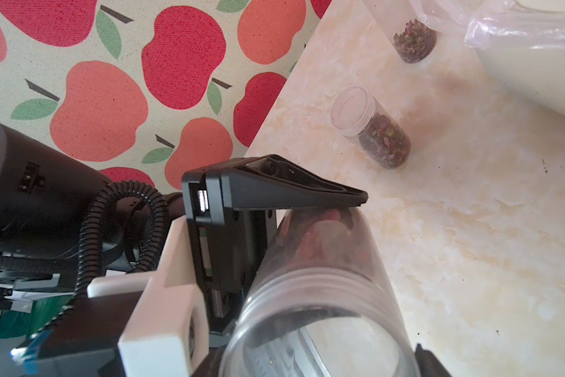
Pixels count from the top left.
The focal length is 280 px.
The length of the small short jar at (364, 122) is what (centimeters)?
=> 12.7 centimetres
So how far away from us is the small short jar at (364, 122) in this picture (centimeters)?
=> 32.3 centimetres
